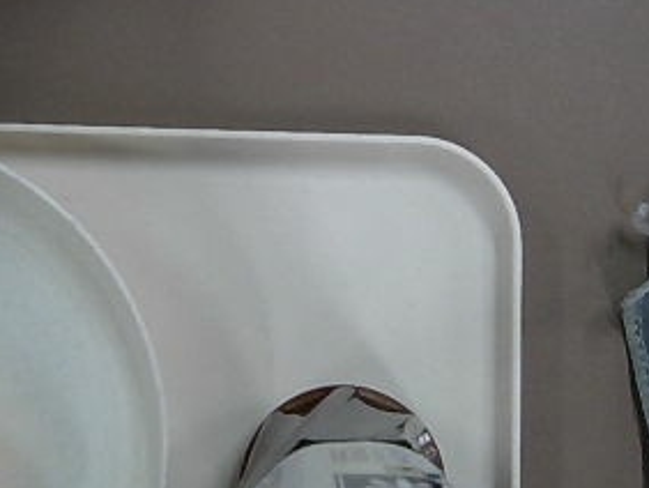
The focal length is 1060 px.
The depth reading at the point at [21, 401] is 0.345 metres.
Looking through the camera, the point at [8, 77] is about 0.355 metres away.
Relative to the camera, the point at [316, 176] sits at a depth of 0.356 metres.
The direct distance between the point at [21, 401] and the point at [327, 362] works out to 0.100 metres.
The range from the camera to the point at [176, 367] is 0.350 metres.
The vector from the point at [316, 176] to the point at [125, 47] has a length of 0.078 metres.
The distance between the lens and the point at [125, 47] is 0.358 metres.
